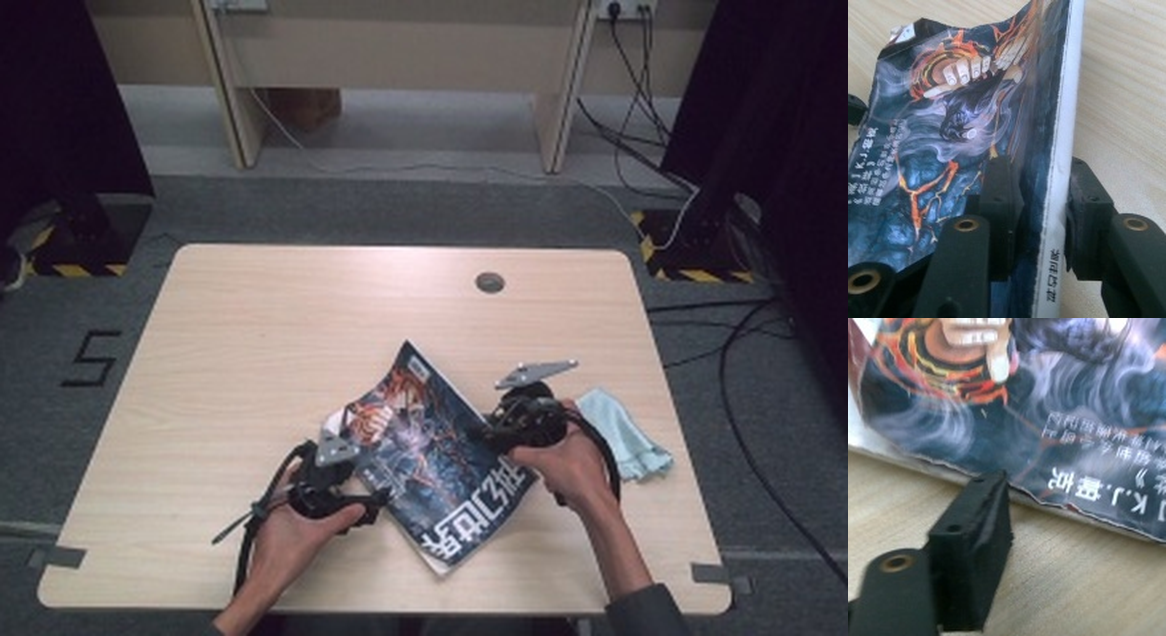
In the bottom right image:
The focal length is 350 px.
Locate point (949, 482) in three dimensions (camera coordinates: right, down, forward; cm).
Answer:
(-1.8, 0.2, 11.7)

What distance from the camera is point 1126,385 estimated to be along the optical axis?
118 mm

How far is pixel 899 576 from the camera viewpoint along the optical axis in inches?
2.62

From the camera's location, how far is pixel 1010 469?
0.103m

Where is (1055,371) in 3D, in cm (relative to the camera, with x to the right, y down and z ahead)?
(1.7, -3.8, 12.2)

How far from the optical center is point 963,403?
0.380 ft

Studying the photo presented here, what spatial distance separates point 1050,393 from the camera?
117 millimetres

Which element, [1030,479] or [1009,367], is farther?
[1009,367]

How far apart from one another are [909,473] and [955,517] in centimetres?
6.2

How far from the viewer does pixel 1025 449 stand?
10.6 centimetres

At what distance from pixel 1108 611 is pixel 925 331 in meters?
0.115

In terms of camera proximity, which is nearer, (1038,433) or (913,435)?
(1038,433)

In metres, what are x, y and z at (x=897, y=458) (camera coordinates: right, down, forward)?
(-0.037, -0.006, 0.130)

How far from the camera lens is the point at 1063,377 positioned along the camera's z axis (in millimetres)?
120

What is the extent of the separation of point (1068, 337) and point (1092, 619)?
0.102 metres

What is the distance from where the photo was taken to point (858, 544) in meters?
0.122

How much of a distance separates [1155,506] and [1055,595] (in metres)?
0.043

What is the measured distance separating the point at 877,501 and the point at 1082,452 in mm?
72

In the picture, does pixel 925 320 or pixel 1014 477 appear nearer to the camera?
pixel 1014 477

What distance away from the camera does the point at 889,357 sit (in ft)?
0.458

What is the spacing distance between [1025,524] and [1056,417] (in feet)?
0.126
